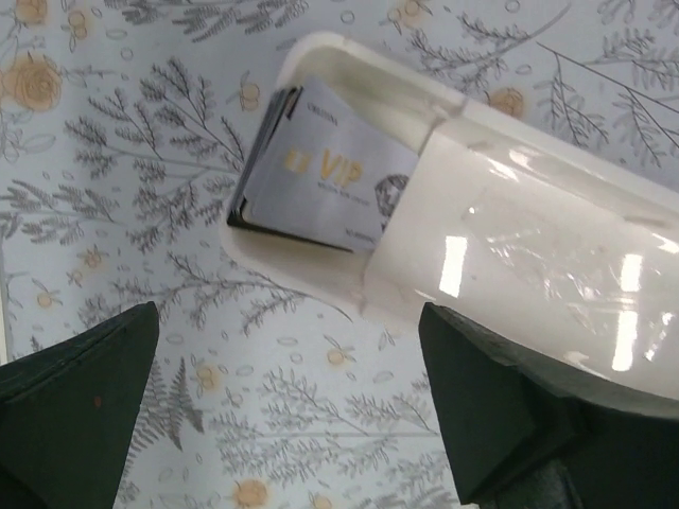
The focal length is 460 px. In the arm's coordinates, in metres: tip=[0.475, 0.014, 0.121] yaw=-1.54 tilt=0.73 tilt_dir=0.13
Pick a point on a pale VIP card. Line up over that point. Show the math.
Pale VIP card: at (337, 169)
Going straight down, the gripper lands at: (303, 285)
Offset right in the image ≈ 0.015 m
Offset up in the image ≈ 0.051 m
Image right, in the arm's axes = (cos(yaw), sin(yaw)) = (cos(-1.54), sin(-1.54)) = (0.031, -1.000)
Image up, in the arm's axes = (-sin(yaw), cos(yaw)) = (1.000, 0.031)
Move = offset right × image right + offset up × image up = 0.015 × (0.031, -1.000) + 0.051 × (1.000, 0.031) = (0.051, -0.013) m
New position = tip + move = (0.475, 0.014) + (0.051, -0.013) = (0.526, 0.001) m
Length of the move = √(0.051² + (-0.013)²) = 0.053 m
Already lined up (within 0.02 m)? 0.053 ≥ 0.02, so no
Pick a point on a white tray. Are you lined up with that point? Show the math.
White tray: at (541, 241)
Going straight down, the gripper lands at: (303, 285)
Offset right in the image ≈ 0.120 m
Offset up in the image ≈ 0.016 m
Image right, in the arm's axes = (cos(yaw), sin(yaw)) = (cos(-1.54), sin(-1.54)) = (0.031, -1.000)
Image up, in the arm's axes = (-sin(yaw), cos(yaw)) = (1.000, 0.031)
Move = offset right × image right + offset up × image up = 0.120 × (0.031, -1.000) + 0.016 × (1.000, 0.031) = (0.020, -0.120) m
New position = tip + move = (0.475, 0.014) + (0.020, -0.120) = (0.495, -0.106) m
Length of the move = √(0.020² + (-0.120)²) = 0.122 m
Lined up (within 0.02 m)? 0.122 ≥ 0.02, so no
